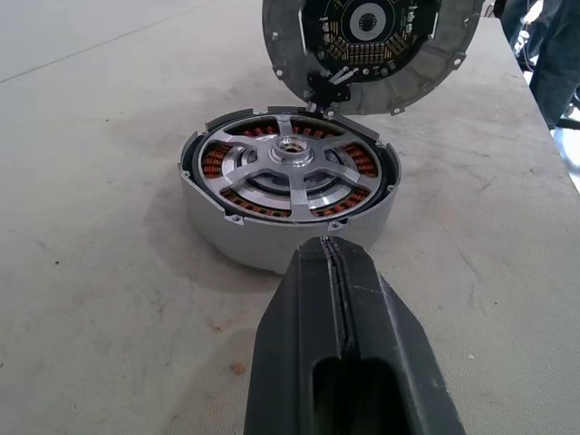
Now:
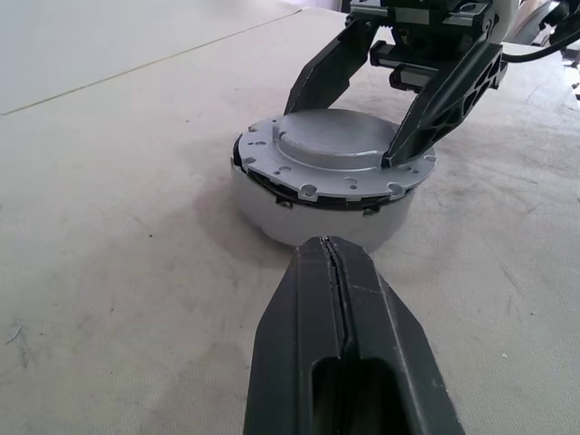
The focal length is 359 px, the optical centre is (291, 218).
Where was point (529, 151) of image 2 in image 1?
[479, 123]
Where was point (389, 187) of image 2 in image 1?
moved
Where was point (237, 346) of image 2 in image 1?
[163, 390]
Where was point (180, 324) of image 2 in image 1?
[92, 371]
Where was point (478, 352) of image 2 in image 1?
[443, 356]
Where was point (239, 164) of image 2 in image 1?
moved
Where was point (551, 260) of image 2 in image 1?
[510, 239]
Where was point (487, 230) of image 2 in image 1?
[442, 213]
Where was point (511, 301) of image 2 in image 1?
[473, 291]
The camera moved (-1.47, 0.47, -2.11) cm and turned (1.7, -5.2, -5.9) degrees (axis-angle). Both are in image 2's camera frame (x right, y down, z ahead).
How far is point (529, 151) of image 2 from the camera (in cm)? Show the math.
Match in image 1: (479, 123)
Lens distortion: small
Without the rotation = (479, 123) rotated by (-1.7, 5.2, 5.9) degrees = (530, 152)
Parallax in x = 530 − 529 = 1 px, too small to triangulate
Estimated depth ≈ 26.3 cm
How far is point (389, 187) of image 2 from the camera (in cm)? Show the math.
Match in image 1: it moved, so can't triangulate
Estimated depth ≈ 15.3 cm
